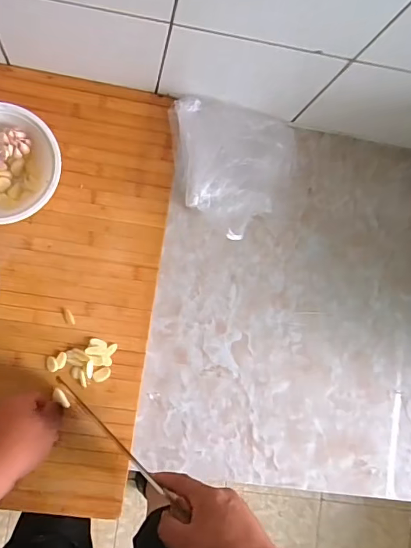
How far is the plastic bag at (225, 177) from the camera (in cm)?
59.5
